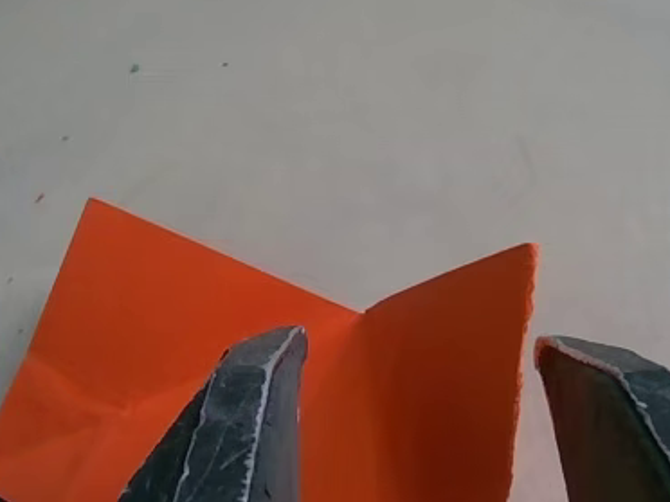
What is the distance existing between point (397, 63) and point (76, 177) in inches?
4.21

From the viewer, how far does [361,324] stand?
15.6 cm

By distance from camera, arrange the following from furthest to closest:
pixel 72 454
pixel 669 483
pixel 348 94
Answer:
pixel 348 94 > pixel 72 454 > pixel 669 483

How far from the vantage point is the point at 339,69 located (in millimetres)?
216

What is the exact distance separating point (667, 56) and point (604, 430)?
13.3cm

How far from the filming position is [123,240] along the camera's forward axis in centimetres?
17.9

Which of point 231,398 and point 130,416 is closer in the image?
point 231,398

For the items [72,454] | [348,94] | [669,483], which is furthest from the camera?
[348,94]

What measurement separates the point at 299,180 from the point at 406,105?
3.7cm

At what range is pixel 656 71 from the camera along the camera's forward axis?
0.175 meters

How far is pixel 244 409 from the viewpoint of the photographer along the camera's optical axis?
0.075 meters

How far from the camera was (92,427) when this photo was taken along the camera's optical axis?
168mm

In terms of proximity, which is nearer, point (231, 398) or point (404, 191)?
point (231, 398)

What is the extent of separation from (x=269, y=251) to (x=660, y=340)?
0.093m

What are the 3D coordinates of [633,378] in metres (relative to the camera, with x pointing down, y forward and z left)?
(0.014, 0.076, -0.033)

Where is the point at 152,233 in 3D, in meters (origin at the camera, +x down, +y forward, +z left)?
(-0.005, 0.178, 0.045)

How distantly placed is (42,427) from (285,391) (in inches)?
4.44

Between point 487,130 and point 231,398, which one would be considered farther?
point 487,130

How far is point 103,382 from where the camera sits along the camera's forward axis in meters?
0.172

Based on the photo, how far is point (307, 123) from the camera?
206 millimetres

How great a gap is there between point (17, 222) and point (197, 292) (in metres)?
0.088

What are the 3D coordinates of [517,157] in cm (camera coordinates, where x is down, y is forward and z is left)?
(-2.3, 17.4, -4.6)

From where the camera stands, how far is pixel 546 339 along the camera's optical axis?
0.101 meters
